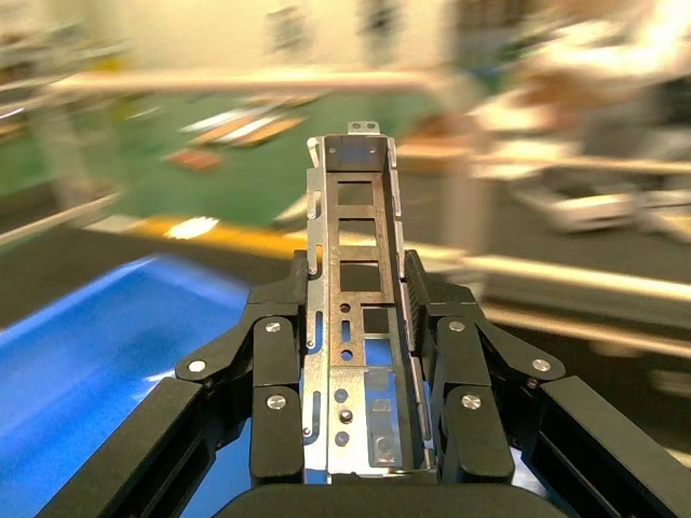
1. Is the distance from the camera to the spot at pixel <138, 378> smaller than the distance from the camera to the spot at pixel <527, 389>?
no
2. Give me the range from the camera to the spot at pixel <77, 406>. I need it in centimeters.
approximately 34.0 centimetres
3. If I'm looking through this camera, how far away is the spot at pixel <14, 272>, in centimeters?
approximately 53.9 centimetres
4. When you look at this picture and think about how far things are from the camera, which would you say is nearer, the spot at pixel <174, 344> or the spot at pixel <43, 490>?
the spot at pixel <43, 490>
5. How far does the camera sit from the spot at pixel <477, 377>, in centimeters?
approximately 10.3 centimetres
